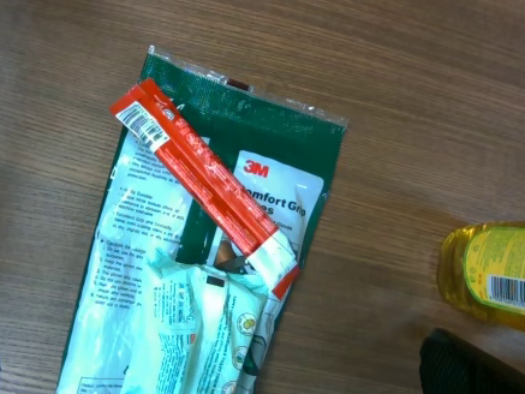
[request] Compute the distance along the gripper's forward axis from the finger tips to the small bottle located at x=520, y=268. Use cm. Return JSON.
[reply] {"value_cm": 11.2}
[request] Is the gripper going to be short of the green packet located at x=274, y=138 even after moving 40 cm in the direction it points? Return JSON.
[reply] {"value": false}
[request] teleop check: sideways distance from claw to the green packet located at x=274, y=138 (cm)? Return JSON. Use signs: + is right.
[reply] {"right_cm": 3.7}
